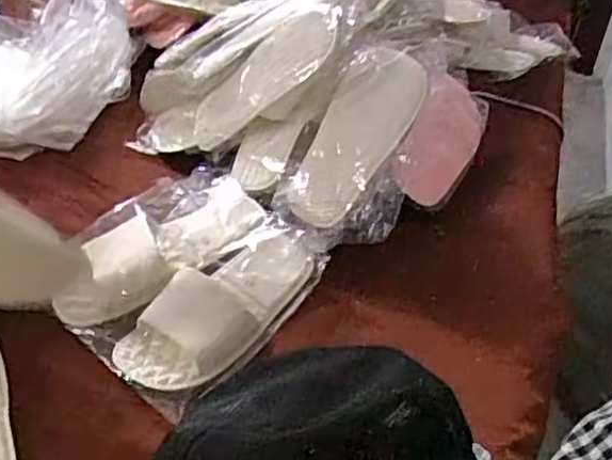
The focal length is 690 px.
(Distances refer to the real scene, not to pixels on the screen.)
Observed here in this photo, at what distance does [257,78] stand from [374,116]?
15.3 centimetres

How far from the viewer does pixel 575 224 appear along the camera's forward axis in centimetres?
154.1

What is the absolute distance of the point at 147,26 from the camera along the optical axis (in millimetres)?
1148

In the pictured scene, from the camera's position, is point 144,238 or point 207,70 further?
point 207,70

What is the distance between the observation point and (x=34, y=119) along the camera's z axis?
936 mm

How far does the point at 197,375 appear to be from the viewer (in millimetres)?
664

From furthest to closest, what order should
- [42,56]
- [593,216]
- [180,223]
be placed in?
[593,216]
[42,56]
[180,223]

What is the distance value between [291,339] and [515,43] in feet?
2.522

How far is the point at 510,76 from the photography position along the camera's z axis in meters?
1.143

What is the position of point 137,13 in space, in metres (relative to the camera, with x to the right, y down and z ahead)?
(-0.281, -0.360, 1.158)

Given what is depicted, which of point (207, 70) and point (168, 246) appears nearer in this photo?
point (168, 246)

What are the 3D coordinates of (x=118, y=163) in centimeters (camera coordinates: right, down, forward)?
(-26.0, -9.2, 96.9)

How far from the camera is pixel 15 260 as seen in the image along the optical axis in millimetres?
622

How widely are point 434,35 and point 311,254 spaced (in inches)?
19.30

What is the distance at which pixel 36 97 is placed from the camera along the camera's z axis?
95.6 centimetres

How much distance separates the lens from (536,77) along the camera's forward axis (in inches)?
44.32

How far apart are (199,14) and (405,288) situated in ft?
1.760

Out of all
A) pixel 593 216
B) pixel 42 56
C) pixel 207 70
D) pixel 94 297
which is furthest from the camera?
pixel 593 216

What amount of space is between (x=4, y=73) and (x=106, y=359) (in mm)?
563

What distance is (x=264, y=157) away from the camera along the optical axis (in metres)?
0.841

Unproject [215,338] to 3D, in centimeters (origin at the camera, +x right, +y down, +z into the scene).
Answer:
(-8.8, 10.6, 68.0)

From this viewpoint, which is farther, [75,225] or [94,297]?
[75,225]

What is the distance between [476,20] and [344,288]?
58.5 cm
